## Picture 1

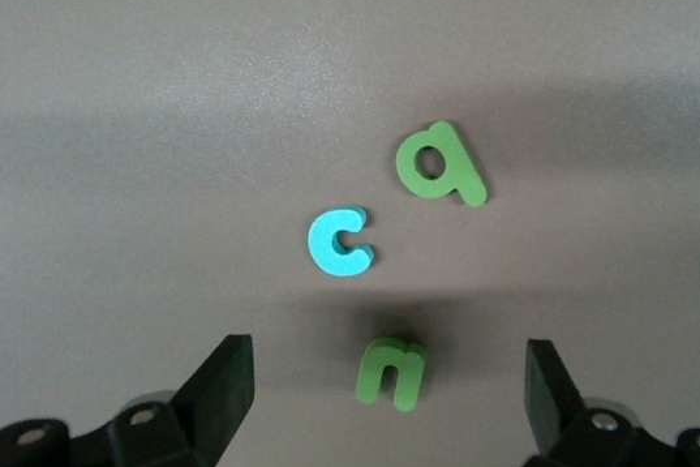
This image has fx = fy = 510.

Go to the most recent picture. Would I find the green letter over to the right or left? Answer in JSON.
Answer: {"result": "right"}
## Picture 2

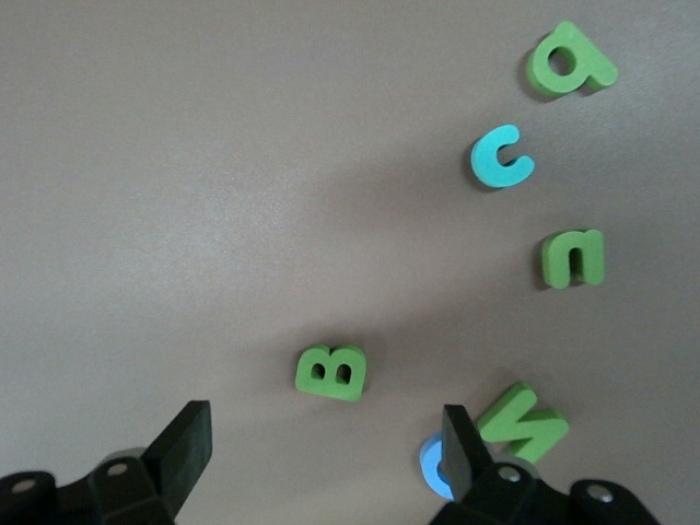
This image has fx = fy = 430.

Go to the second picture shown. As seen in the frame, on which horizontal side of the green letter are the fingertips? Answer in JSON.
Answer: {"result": "left"}
